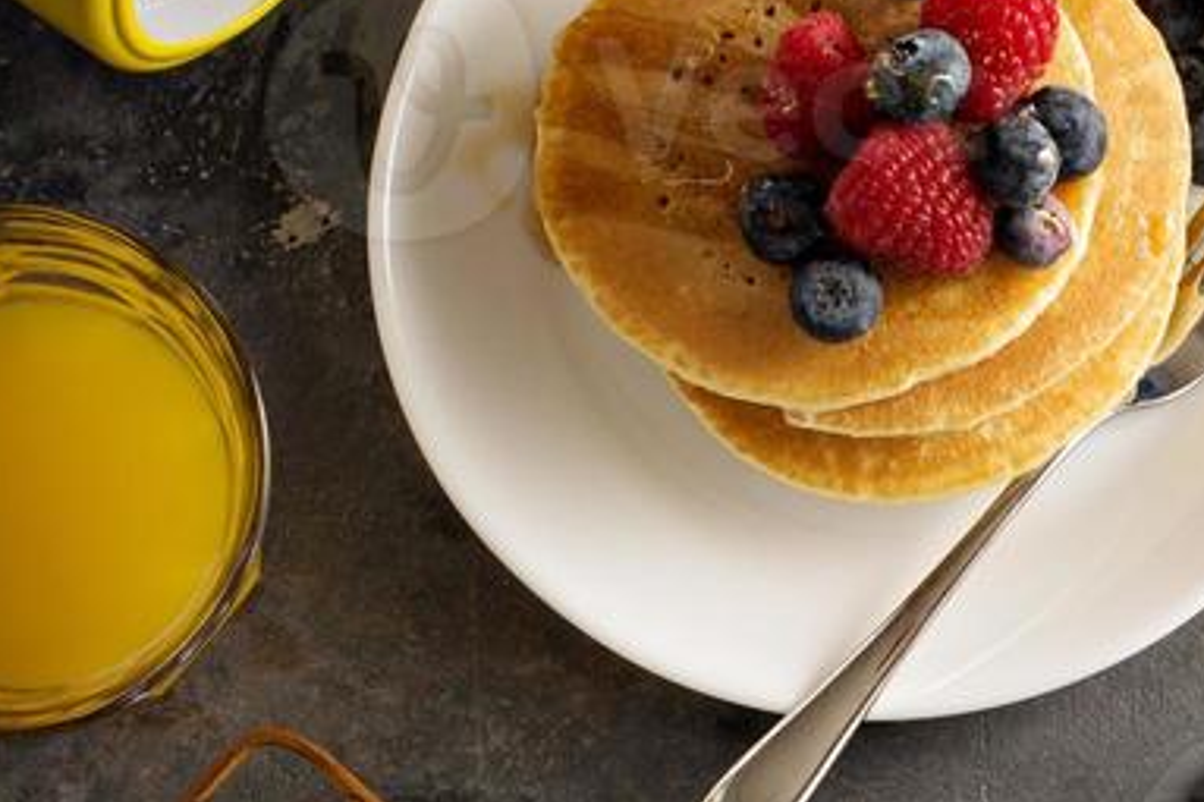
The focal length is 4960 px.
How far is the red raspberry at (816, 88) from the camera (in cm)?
93.6
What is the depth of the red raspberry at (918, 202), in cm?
92.5
